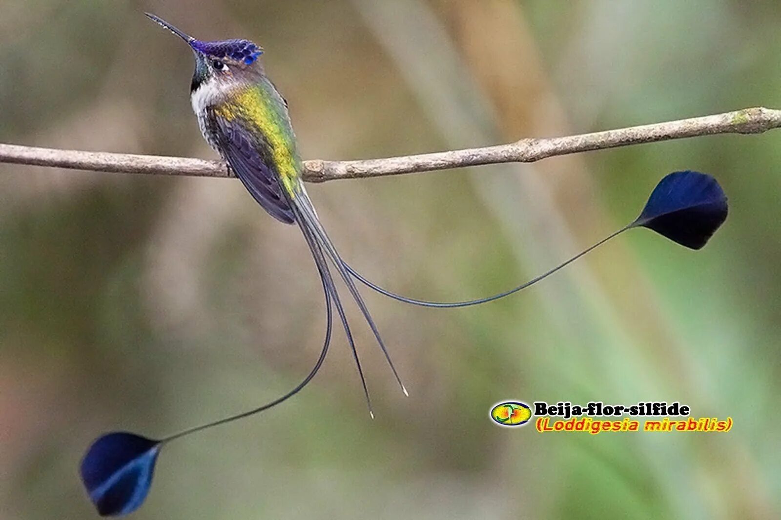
the marvelous spatuletail hummingbird near (x=282, y=192) real-world length ... 7.5 inches.
the marvelous spatuletail hummingbird near (x=282, y=192) distance from lens ... 12.6 inches.
